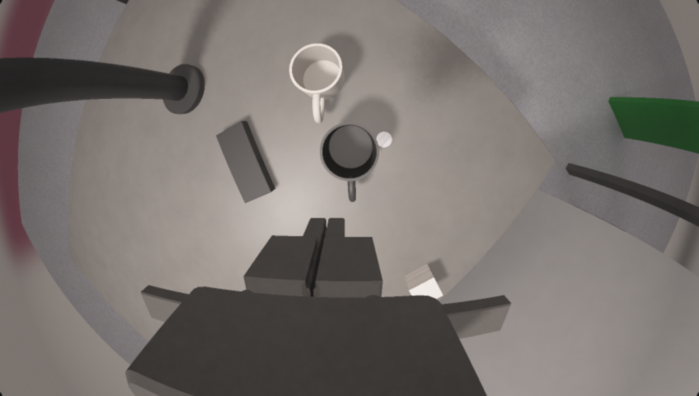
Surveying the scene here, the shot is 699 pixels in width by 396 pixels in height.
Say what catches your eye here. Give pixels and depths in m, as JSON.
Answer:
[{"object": "mug", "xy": [349, 153], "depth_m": 0.371}, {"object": "coin", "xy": [384, 139], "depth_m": 0.366}, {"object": "box", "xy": [245, 162], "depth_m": 0.358}, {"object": "block", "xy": [423, 282], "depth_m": 0.385}]

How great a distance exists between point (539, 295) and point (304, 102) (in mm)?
620

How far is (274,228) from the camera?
412 mm

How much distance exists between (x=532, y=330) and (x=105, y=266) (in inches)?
44.60

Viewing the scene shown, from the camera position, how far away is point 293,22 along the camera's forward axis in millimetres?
318

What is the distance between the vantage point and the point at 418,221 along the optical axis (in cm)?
40.3

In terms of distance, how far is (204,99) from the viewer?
0.352 m

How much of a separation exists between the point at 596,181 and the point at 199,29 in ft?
6.167

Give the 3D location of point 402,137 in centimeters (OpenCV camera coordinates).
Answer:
(8.1, -9.3, 36.6)

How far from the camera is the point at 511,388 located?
0.319m

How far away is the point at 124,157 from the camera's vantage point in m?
0.381

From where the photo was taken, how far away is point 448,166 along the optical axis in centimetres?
37.6

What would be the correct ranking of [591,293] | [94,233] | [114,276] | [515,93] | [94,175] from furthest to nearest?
[515,93]
[114,276]
[94,233]
[94,175]
[591,293]

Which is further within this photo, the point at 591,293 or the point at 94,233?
the point at 94,233

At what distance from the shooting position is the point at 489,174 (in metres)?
0.377

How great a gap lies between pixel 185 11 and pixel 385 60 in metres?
0.394

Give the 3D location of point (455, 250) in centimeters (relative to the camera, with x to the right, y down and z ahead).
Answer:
(19.2, 9.5, 41.7)

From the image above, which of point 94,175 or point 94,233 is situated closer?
point 94,175
